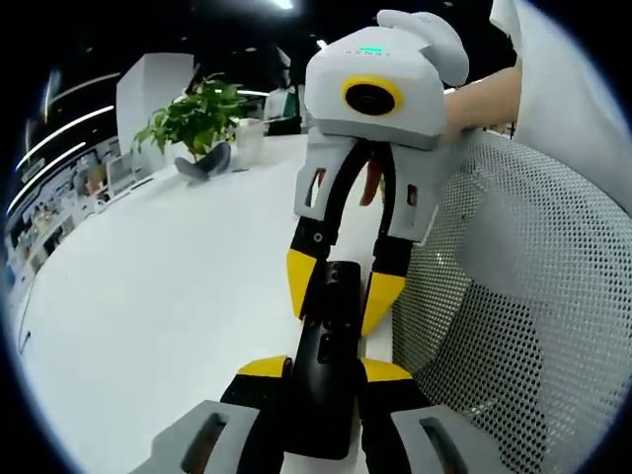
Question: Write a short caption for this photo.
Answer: Two yellow-tipped grippers holding a black object

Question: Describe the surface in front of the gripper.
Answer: It is a broad, smooth white tabletop.

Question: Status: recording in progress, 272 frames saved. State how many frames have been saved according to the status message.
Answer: The status message says 272 frames have been saved.

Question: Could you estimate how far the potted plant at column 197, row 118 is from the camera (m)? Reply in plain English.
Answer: 0.400 metres from the camera.

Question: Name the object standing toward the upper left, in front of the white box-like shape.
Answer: It is a leafy green potted plant.

